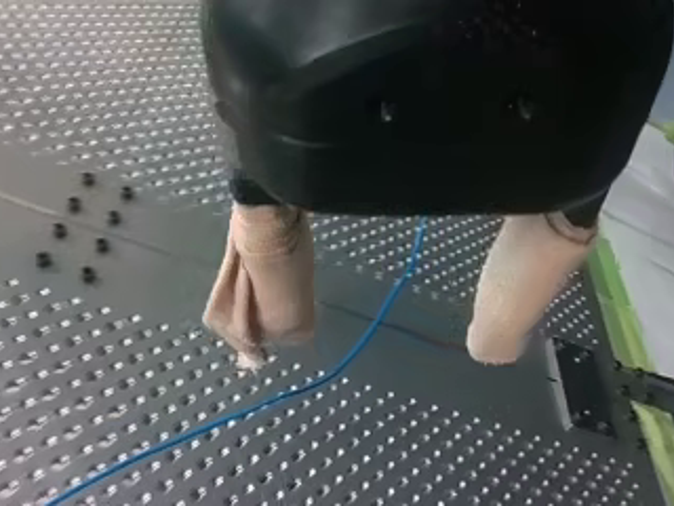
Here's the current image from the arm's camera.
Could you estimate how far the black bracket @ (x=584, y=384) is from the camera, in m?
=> Depth: 0.598 metres.
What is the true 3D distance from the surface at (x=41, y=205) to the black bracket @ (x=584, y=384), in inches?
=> My estimate is 19.4 inches.
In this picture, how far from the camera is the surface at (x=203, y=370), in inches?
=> Close to 17.5 inches.
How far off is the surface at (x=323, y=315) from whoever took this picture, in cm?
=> It's about 52.5 centimetres away.
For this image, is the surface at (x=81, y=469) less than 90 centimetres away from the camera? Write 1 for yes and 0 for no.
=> 1
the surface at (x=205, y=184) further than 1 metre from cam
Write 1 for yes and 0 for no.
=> 0
